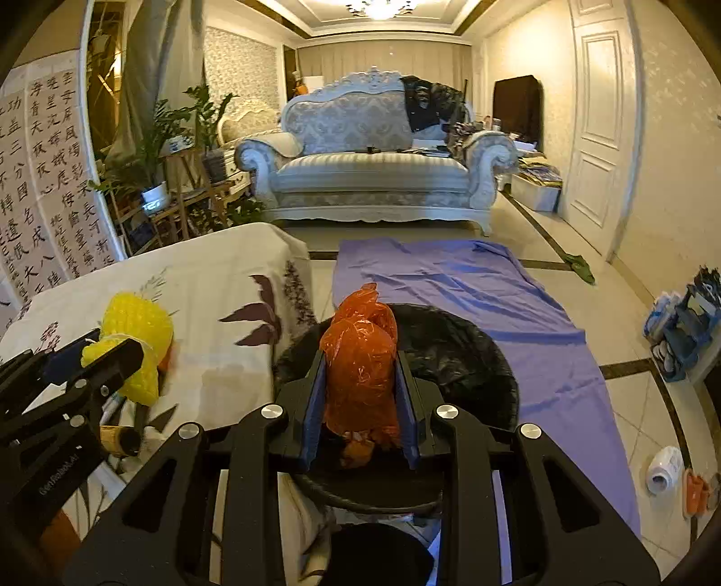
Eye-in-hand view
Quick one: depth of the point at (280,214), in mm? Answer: About 1827 mm.
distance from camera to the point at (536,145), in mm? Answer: About 2349 mm.
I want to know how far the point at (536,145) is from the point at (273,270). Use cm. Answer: About 329.6 cm.
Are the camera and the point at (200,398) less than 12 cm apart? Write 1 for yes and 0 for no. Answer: 0
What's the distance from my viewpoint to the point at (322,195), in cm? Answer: About 172.7 cm.
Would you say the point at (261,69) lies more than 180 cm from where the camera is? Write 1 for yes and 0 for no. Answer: 1
